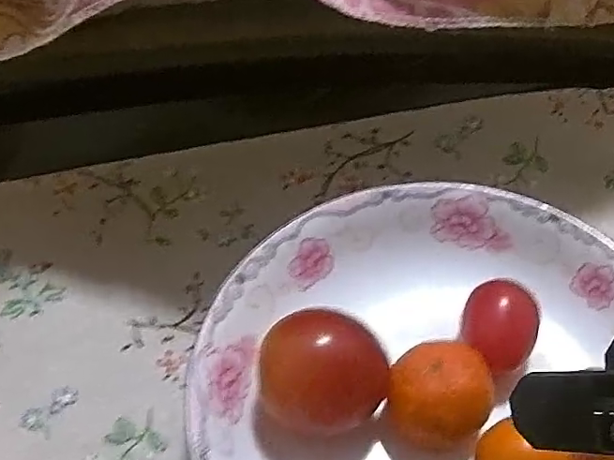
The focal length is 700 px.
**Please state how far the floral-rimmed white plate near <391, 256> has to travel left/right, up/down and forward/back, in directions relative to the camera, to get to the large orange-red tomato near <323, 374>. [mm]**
Left by 33 millimetres, then down by 42 millimetres, then back by 57 millimetres.

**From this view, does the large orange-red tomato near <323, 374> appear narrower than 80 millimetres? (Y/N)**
Y.

